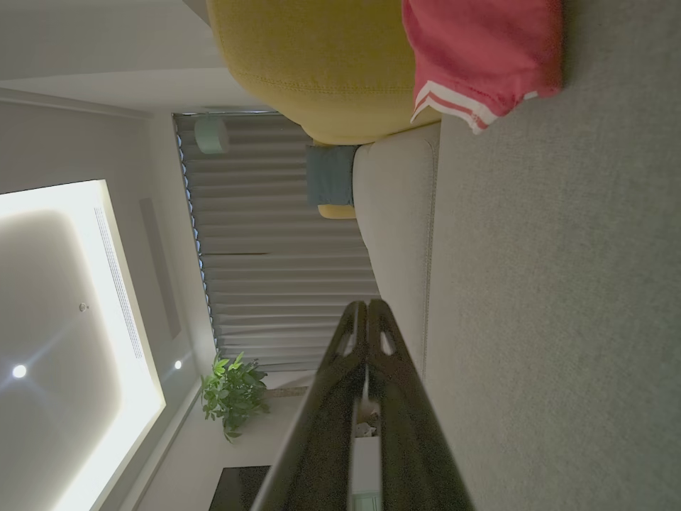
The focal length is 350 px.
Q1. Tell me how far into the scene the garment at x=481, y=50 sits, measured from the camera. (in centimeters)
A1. 18.1 centimeters

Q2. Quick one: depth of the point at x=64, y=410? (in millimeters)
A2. 2332 millimeters

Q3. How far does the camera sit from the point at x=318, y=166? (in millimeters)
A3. 2852 millimeters

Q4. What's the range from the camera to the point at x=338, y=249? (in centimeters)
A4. 399.9 centimeters

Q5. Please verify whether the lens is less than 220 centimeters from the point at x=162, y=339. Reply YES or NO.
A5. NO

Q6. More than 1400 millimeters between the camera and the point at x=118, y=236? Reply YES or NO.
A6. YES

